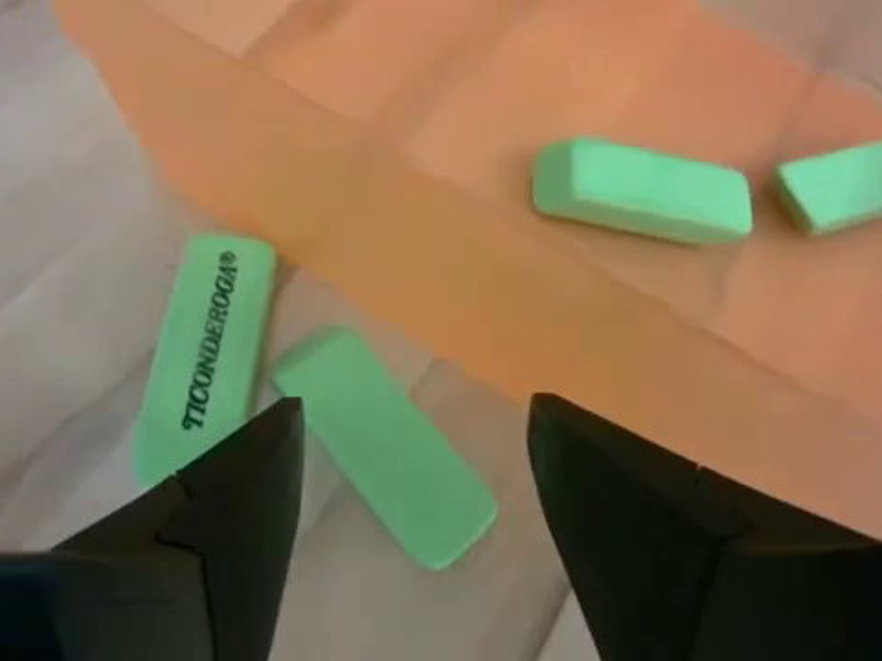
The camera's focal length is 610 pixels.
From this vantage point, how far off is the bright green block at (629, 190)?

16.4 cm, roughly.

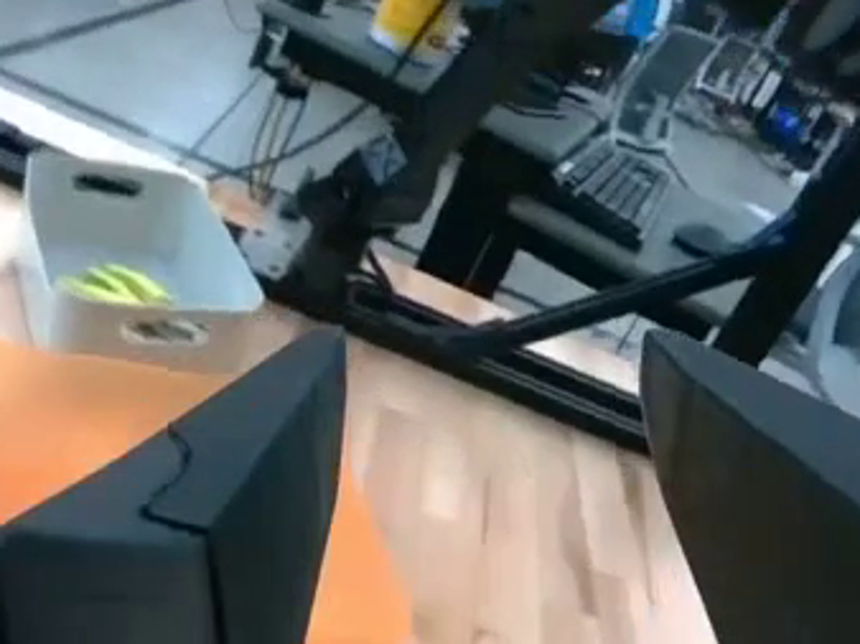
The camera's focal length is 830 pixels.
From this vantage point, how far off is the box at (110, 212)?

66.6 cm, roughly.

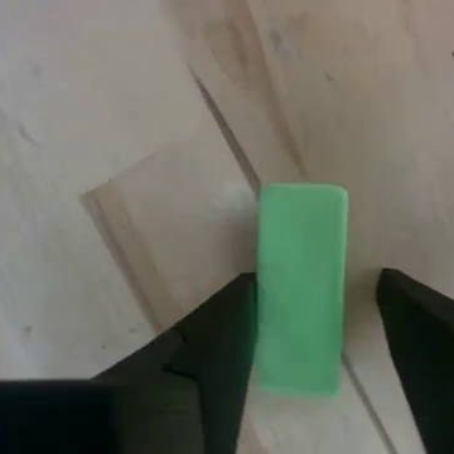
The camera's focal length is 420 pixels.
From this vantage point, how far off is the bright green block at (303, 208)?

9.2 cm, roughly.

